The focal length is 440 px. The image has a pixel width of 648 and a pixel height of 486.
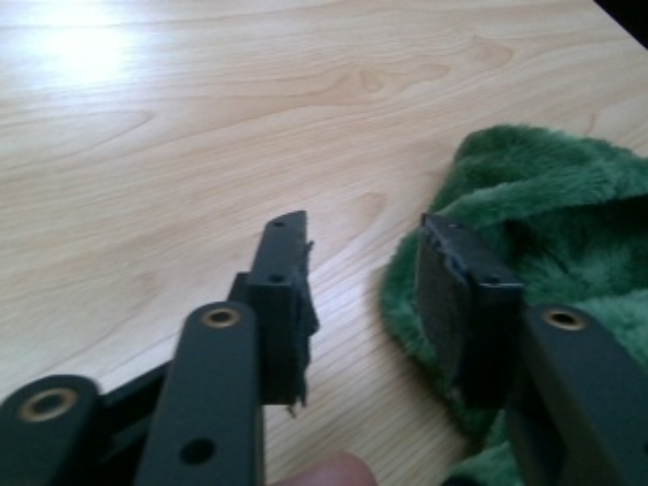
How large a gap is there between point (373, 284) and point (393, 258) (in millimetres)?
12

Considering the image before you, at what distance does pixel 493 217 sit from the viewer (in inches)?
5.33

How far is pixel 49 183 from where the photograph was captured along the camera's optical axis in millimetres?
132

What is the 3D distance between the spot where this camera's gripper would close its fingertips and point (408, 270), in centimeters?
4.2

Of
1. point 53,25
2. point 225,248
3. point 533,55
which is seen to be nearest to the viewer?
point 225,248

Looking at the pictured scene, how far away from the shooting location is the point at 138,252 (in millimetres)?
131

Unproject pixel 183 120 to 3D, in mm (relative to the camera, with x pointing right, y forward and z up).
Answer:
(-52, 162, 46)

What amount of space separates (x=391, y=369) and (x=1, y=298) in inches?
4.40

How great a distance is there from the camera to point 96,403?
2.22 inches

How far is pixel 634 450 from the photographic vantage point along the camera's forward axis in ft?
0.156

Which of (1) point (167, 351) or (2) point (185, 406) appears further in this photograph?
(1) point (167, 351)

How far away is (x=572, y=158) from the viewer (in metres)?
0.150

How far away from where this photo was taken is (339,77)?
0.682ft

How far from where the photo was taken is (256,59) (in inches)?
7.66

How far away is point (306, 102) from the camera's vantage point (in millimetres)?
191

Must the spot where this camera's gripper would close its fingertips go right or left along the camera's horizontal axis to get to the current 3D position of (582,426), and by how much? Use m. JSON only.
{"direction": "right", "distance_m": 0.022}

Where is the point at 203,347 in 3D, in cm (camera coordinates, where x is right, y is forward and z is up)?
(-1.7, 6.3, -1.5)

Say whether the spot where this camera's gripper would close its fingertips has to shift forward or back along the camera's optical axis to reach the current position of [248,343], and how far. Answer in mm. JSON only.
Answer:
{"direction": "back", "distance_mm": 48}

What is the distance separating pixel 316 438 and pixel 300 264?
63 mm

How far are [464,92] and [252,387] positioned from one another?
0.226 meters

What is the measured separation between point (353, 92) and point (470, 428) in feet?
0.491

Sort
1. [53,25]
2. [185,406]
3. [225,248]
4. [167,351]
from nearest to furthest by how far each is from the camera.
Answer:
1. [185,406]
2. [167,351]
3. [225,248]
4. [53,25]

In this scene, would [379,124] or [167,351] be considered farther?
[379,124]

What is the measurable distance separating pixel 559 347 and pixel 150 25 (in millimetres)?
193

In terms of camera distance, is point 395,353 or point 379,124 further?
point 379,124

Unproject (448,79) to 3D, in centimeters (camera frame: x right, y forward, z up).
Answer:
(6.8, 24.0, 8.9)

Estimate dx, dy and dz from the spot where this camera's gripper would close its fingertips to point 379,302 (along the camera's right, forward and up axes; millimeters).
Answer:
(10, 38, -14)
